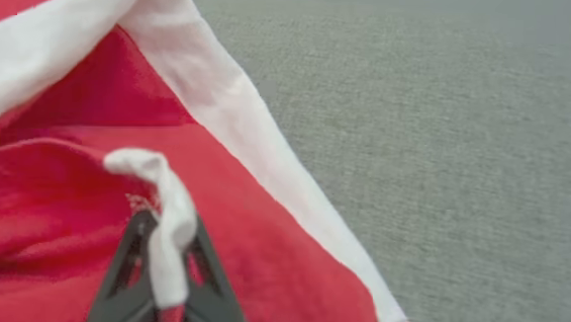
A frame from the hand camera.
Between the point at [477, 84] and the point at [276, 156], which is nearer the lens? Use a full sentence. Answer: Between the point at [276, 156] and the point at [477, 84], the lens is nearest to the point at [276, 156].
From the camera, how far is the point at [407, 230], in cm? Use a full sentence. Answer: From the look of it, the point at [407, 230] is 18.2cm from the camera.
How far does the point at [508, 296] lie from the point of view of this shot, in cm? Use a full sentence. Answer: The distance from the camera to the point at [508, 296] is 16.8cm.
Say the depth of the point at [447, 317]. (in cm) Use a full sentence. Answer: The camera sees the point at [447, 317] at a depth of 16.0cm.
